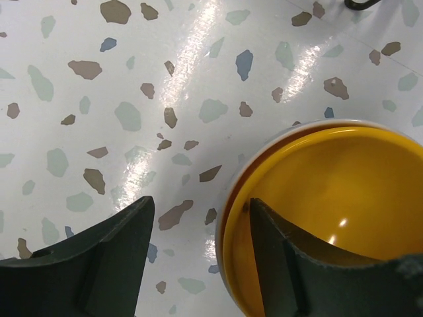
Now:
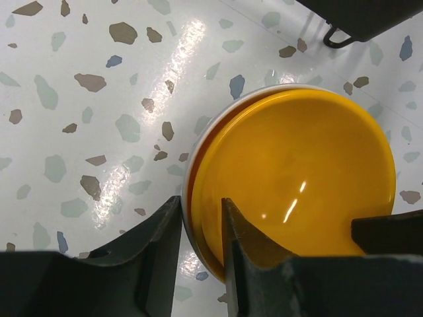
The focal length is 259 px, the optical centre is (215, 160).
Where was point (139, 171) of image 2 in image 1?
[143, 162]
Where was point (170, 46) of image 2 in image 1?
[167, 23]
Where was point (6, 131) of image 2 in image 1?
[6, 126]
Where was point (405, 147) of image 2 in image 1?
out of view
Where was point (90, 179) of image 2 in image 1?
[93, 172]
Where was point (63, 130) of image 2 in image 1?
[62, 122]
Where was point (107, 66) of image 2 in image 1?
[101, 50]
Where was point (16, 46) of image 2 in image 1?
[5, 35]
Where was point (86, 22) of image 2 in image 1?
[75, 2]
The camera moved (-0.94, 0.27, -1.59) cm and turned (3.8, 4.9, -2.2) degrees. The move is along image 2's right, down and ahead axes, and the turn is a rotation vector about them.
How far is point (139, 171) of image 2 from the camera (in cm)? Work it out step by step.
Match in image 1: (143, 162)
Lens distortion: small
Without the rotation = (143, 162) rotated by (-3.8, -4.9, 2.2) degrees = (118, 176)
Disparity in x = 118 - 139 = -21 px
Pixels from centre = 118 - 215 = -97 px
Depth = (focal length * move right - pixels from centre * move ahead) / disparity = (259 * (-0.94) - (-97) * (-1.59)) / (-21) = (-243.46 - 154.23) / (-21) = -397.69 / (-21) = 18.9 cm
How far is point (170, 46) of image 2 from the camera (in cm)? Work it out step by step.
Match in image 1: (167, 23)
Lens distortion: small
Without the rotation = (167, 23) rotated by (-3.8, -4.9, 2.2) degrees = (151, 40)
Disparity in x = 151 - 170 = -19 px
Pixels from centre = 151 - 215 = -64 px
Depth = (focal length * move right - pixels from centre * move ahead) / disparity = (259 * (-0.94) - (-64) * (-1.59)) / (-19) = (-243.46 - 101.76) / (-19) = -345.22 / (-19) = 18.2 cm
